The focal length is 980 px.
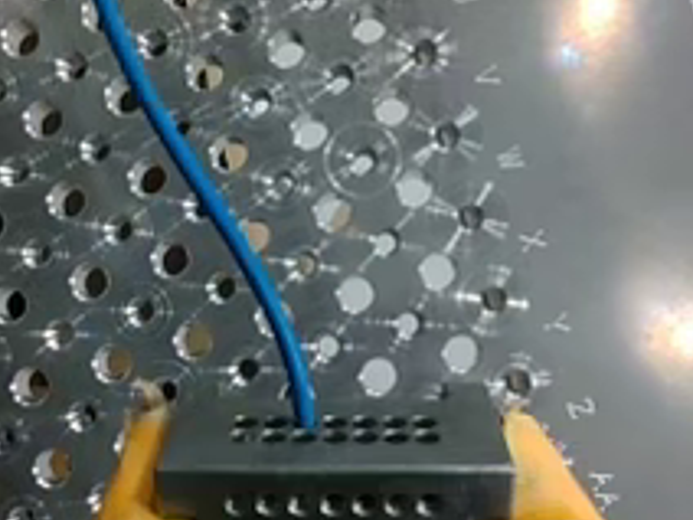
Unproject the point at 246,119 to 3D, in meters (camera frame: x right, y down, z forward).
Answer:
(-0.023, -0.033, 0.232)

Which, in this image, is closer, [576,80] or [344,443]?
[344,443]

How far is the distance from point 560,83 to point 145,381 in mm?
119

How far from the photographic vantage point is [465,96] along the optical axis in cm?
23.1

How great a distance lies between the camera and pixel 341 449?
0.109 meters

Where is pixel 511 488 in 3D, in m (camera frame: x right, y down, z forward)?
(0.018, 0.025, 0.107)

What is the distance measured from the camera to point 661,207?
0.229 m

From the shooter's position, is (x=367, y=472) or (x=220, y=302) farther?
(x=220, y=302)

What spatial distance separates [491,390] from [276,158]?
74 mm

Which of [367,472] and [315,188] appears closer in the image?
[367,472]

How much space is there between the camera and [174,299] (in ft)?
0.753

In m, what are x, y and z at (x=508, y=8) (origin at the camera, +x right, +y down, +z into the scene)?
(0.037, -0.058, 0.233)

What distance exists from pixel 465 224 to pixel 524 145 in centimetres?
2.3

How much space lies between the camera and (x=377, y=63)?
0.232 m

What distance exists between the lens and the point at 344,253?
23.0cm

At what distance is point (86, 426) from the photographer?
229mm

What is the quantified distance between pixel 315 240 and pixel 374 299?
19 mm

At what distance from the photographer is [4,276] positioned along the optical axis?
9.08 inches

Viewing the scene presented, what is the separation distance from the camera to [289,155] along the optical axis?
9.10 inches

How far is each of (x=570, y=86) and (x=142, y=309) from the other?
0.112 metres

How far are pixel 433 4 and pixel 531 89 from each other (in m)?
0.030
